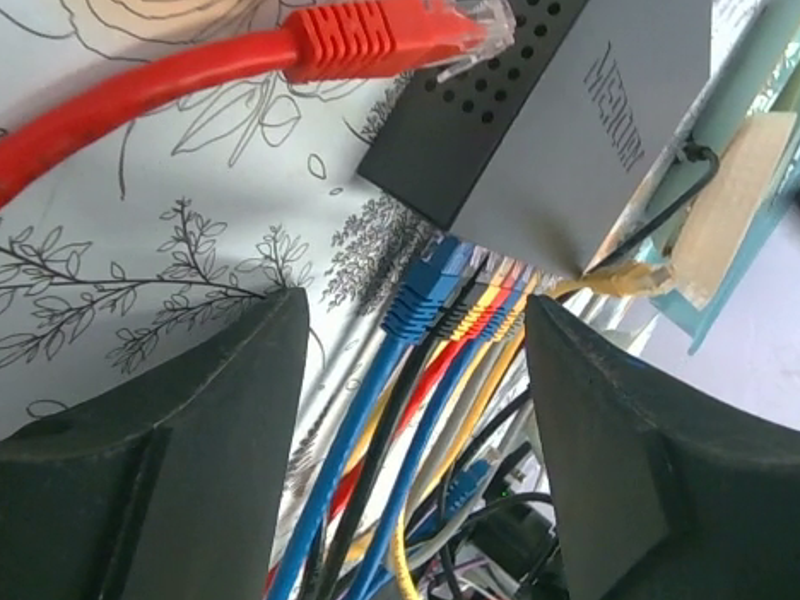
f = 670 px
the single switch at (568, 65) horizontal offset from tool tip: Right: 32 millimeters.
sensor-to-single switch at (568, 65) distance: 140 millimeters.
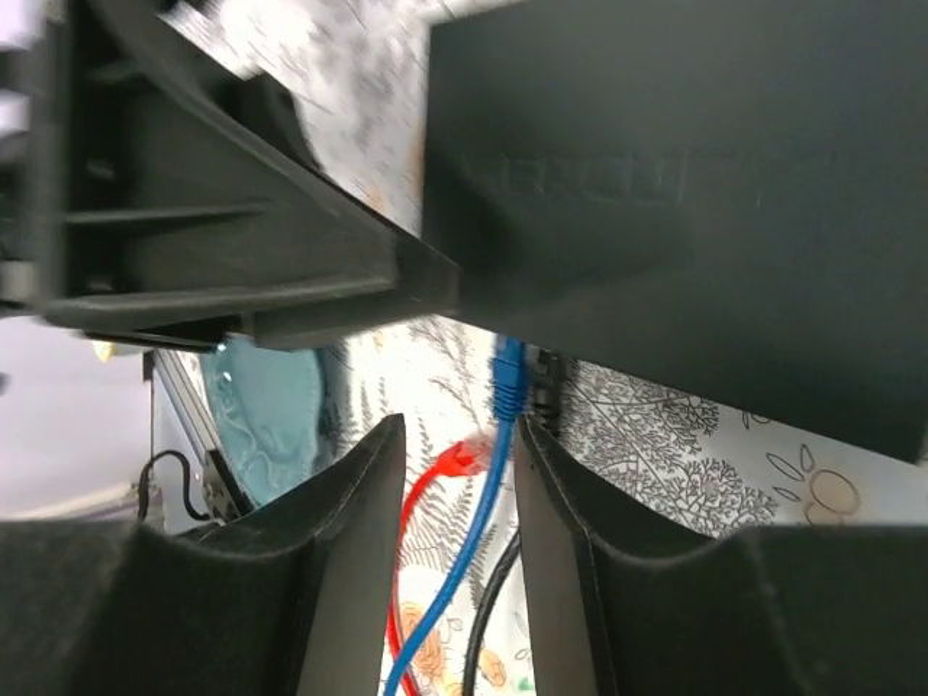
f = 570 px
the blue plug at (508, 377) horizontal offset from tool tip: Right: 16 millimeters.
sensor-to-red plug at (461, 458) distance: 245 millimeters.
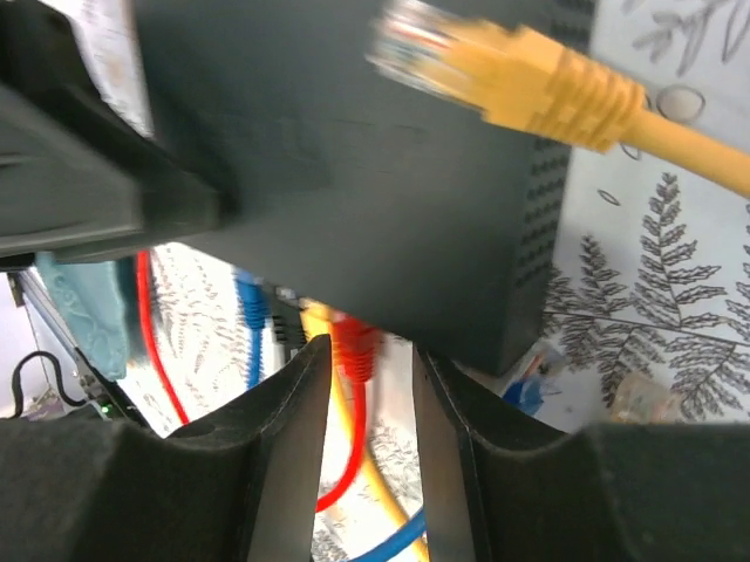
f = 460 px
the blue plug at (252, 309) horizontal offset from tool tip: Left: 50 millimeters.
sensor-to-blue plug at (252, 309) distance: 191 millimeters.
